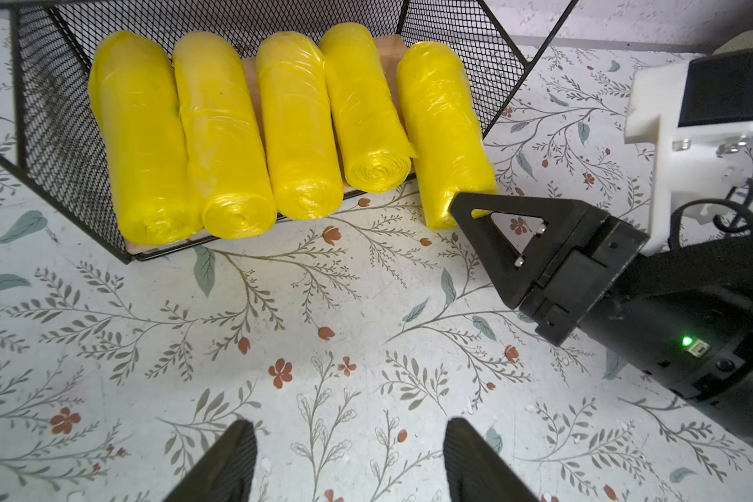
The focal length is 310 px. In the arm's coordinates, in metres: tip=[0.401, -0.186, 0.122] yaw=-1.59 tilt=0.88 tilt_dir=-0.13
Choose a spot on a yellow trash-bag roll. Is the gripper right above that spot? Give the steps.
Yellow trash-bag roll: pixel (225, 147)
Going straight down, the gripper lands at: (333, 417)
Error right in the picture ≈ -0.075 m
Error up in the picture ≈ 0.142 m
Picture right, in the arm's axes = (cos(yaw), sin(yaw)) = (cos(-1.59), sin(-1.59)) = (-0.019, -1.000)
Picture up, in the arm's axes = (-sin(yaw), cos(yaw)) = (1.000, -0.019)
Move = error right * picture right + error up * picture up = -0.075 * (-0.019, -1.000) + 0.142 * (1.000, -0.019) = (0.143, 0.072) m
New position = tip + move = (0.401, -0.186) + (0.143, 0.072) = (0.544, -0.114) m
Length of the move = sqrt(0.143^2 + 0.072^2) = 0.160 m
Lined up (within 0.02 m)? 0.160 >= 0.02, so no
